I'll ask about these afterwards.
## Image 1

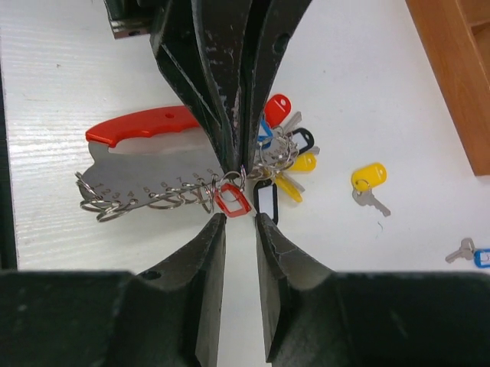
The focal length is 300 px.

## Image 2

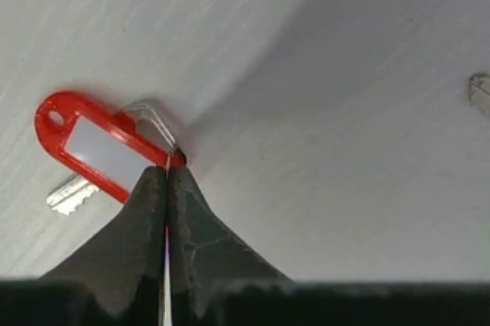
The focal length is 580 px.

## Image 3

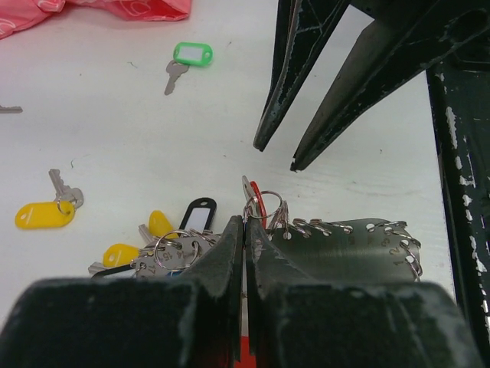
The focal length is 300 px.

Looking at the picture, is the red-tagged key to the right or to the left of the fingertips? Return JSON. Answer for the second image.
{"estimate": "left"}
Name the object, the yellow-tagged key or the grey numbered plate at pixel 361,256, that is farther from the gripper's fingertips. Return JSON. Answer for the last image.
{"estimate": "yellow-tagged key"}
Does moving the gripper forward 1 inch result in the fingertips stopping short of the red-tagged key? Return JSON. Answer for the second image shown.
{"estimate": false}
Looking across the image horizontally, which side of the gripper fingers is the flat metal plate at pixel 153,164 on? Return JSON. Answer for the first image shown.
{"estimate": "left"}
